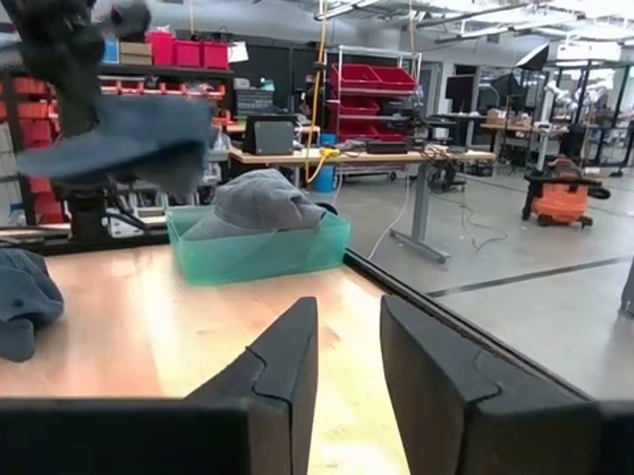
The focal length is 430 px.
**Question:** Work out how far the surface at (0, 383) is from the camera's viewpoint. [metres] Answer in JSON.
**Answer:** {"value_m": 0.363}

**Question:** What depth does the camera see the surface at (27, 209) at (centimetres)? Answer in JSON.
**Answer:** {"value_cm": 244.6}

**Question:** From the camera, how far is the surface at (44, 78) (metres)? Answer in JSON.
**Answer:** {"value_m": 0.397}

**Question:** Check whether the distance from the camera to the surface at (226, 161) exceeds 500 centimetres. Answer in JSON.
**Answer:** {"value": false}

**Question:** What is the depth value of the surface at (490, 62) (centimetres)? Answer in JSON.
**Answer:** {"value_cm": 553.1}

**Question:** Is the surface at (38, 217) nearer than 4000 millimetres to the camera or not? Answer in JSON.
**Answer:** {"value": true}

